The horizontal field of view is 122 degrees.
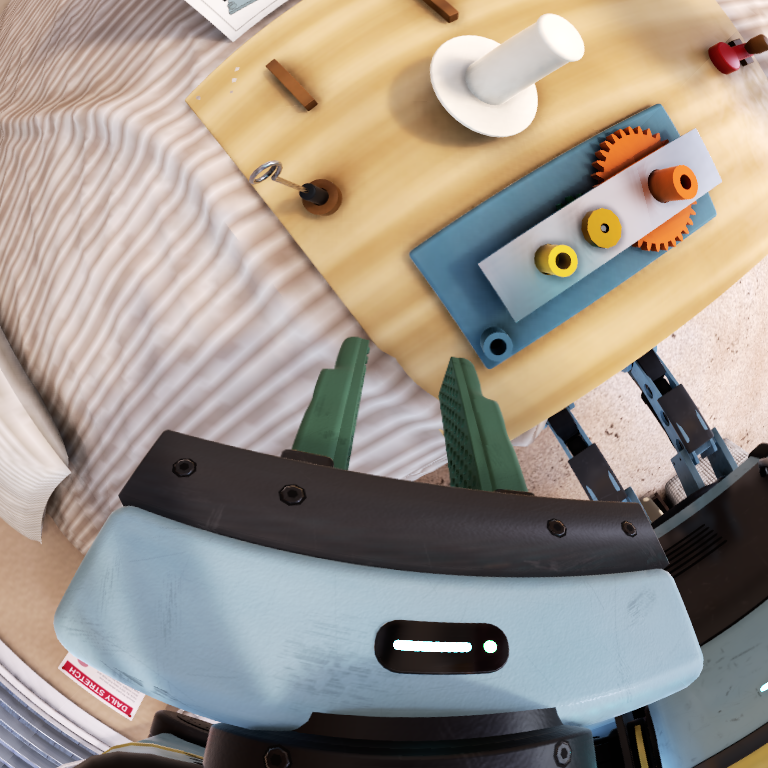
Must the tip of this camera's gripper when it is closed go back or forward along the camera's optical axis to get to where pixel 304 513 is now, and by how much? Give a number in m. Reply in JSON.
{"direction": "back", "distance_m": 0.097}

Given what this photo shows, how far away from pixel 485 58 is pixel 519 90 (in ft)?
0.10

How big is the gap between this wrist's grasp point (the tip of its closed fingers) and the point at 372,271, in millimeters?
144

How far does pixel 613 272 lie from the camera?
0.23 metres

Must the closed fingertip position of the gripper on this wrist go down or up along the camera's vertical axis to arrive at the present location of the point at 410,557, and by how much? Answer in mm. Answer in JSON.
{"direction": "down", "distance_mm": 34}

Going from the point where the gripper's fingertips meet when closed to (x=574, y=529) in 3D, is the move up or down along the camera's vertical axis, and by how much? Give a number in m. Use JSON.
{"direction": "down", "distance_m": 0.036}

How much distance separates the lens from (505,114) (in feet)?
0.62

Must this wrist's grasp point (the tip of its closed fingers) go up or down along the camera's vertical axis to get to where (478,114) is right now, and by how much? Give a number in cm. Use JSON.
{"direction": "up", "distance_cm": 17.1}

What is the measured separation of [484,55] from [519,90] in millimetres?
33

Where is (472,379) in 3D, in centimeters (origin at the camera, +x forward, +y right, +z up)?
(13.3, 3.3, 0.2)

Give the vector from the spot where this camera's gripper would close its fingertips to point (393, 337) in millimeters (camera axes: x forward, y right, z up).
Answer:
(136, -2, 31)

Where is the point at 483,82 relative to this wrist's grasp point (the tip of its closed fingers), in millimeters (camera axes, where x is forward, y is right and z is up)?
(12, 53, 182)

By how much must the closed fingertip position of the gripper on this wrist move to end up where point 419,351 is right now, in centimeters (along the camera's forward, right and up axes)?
(13.8, 2.0, 1.9)

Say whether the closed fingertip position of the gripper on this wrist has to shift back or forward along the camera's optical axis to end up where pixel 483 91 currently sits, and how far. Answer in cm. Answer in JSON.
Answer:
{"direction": "forward", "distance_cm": 2.0}

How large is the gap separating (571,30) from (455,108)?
0.310 ft

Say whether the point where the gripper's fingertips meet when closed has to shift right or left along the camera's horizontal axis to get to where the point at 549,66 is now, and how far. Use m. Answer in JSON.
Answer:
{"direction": "right", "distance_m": 0.078}

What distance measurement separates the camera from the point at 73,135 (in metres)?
0.23

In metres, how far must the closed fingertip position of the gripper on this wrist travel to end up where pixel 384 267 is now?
0.14

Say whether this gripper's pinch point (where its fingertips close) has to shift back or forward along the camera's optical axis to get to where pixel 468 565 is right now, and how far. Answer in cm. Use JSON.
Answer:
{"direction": "back", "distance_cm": 10.0}

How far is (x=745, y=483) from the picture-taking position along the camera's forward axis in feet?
0.98
